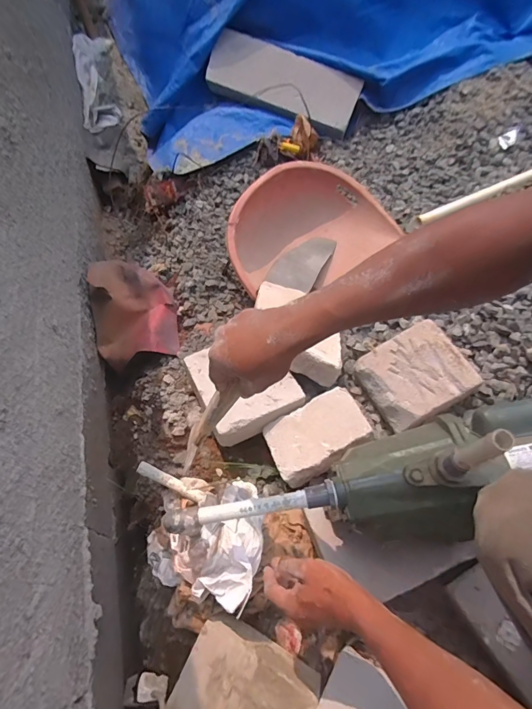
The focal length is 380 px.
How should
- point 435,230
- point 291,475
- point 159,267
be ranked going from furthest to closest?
point 159,267 → point 291,475 → point 435,230

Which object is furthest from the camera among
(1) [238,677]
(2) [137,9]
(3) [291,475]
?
(2) [137,9]

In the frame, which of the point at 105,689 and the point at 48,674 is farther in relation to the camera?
the point at 105,689

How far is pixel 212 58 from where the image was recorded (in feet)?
4.129

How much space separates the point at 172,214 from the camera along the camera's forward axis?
1230mm

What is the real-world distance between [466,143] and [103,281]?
42.18 inches

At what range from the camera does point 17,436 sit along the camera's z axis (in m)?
0.512

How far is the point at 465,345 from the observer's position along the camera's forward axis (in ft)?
2.683

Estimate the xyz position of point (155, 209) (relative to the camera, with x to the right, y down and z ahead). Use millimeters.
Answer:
(-359, -473, 1240)

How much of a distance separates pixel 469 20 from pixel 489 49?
0.396ft

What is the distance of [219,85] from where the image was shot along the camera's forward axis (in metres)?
1.294

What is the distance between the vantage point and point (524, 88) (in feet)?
3.580

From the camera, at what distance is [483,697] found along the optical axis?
0.293 m

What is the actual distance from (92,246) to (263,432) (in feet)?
2.745

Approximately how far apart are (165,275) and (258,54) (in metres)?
0.807

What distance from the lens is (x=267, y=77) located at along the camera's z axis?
4.142 feet

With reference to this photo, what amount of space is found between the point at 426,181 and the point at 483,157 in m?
0.156

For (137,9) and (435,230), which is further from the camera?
(137,9)

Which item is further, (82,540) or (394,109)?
(394,109)

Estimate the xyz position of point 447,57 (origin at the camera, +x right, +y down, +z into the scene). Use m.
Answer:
(0.562, -0.919, 1.175)

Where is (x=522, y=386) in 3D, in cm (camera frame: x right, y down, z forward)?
(49.7, 6.1, 73.6)

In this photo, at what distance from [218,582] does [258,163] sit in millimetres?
1141

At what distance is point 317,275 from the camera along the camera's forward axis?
993 millimetres
